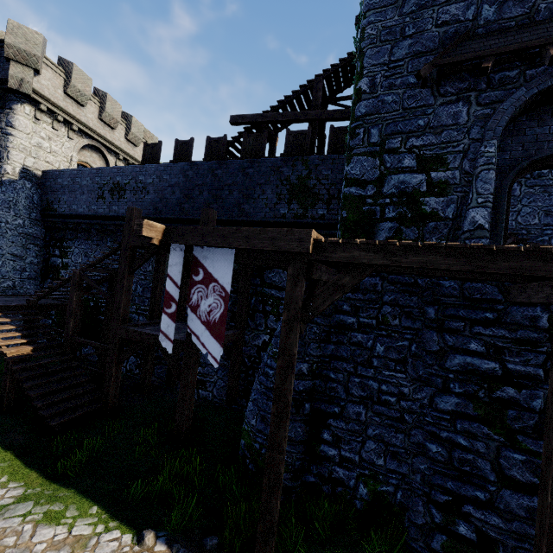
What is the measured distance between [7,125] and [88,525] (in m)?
19.2

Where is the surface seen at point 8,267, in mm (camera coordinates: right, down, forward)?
(-13888, -470, 14312)

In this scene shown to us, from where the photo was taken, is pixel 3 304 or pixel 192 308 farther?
pixel 3 304

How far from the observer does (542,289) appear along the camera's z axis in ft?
14.1

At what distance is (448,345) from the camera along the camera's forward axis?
6.04m

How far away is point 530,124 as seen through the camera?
6.85 metres

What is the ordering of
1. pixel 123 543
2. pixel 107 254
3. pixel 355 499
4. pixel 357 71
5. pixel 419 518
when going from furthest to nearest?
1. pixel 107 254
2. pixel 357 71
3. pixel 355 499
4. pixel 419 518
5. pixel 123 543

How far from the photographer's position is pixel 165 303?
6.47m

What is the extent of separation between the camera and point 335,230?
1016 cm

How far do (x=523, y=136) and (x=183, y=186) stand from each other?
11.8m

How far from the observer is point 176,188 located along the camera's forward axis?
12633 millimetres

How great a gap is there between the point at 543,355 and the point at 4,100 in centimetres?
2441

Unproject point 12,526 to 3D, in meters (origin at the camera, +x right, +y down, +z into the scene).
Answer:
(-4.72, 4.47, 4.95)

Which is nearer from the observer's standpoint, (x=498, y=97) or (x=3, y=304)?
(x=498, y=97)

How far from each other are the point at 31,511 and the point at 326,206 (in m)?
10.8

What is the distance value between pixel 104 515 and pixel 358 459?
208 inches

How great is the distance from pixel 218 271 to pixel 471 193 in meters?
6.18

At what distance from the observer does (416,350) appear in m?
6.32

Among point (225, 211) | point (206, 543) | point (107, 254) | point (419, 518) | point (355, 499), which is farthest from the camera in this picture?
point (225, 211)

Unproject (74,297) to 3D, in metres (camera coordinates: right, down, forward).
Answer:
(-7.54, 0.79, 10.34)

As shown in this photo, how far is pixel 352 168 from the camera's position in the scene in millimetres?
7852

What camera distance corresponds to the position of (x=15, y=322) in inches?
577
